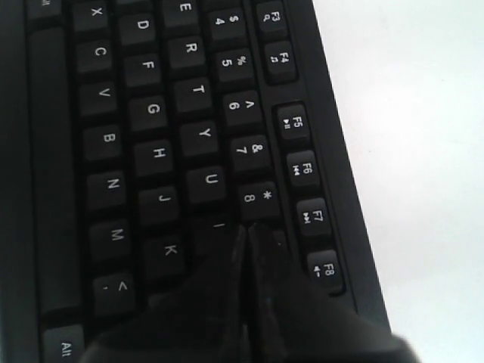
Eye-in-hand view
Question: If we only count the gripper's forward direction, how far is the keyboard seen at <184, 122> from the fingertips? (in m)
Answer: 0.047 m

Question: Does the keyboard seen at <184, 122> appear on the right-hand side relative to the gripper?
Answer: nope

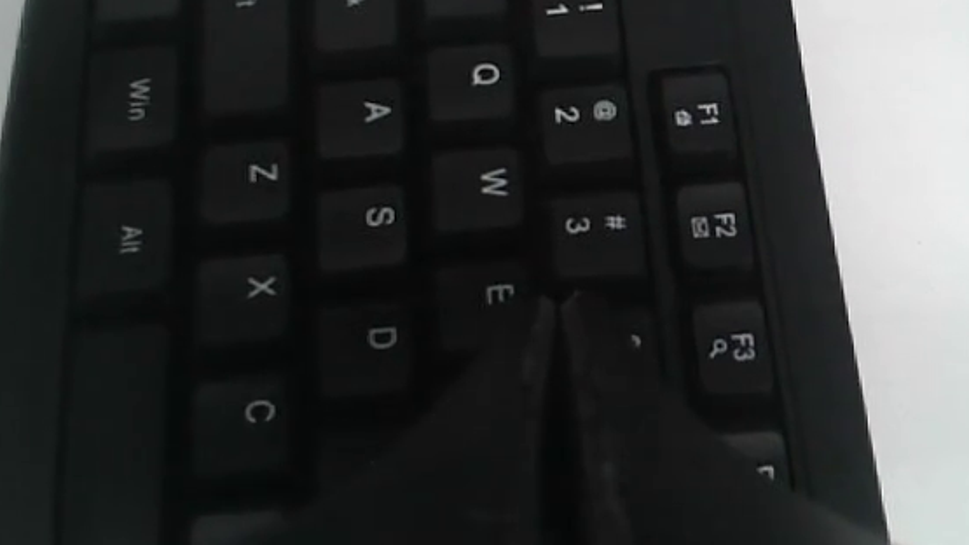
Question: If we only count the gripper's forward direction, how far is the keyboard seen at <320, 126> from the fingertips? (in m)
Answer: 0.038 m

Question: Does the keyboard seen at <320, 126> appear on the right-hand side relative to the gripper?
Answer: nope

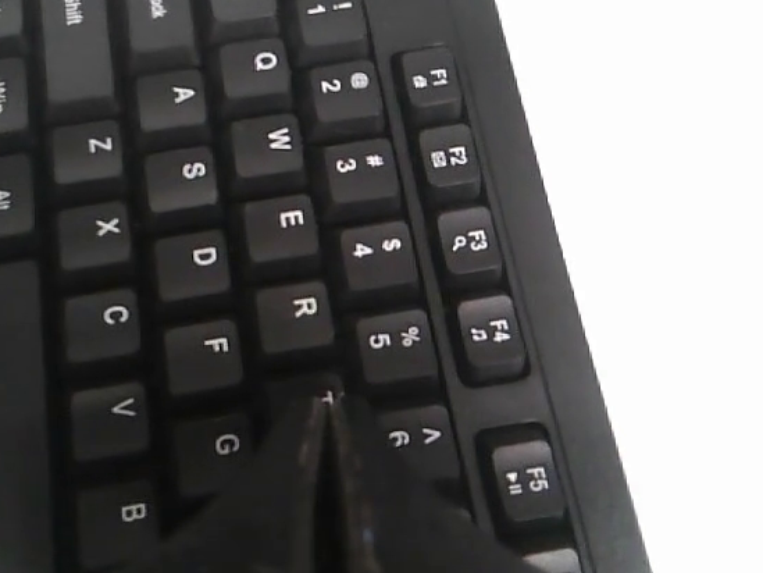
Question: If we only count the gripper's forward direction, how far is the keyboard seen at <186, 206> from the fingertips? (in m)
Answer: 0.040 m

Question: Does the keyboard seen at <186, 206> appear on the right-hand side relative to the gripper?
Answer: nope

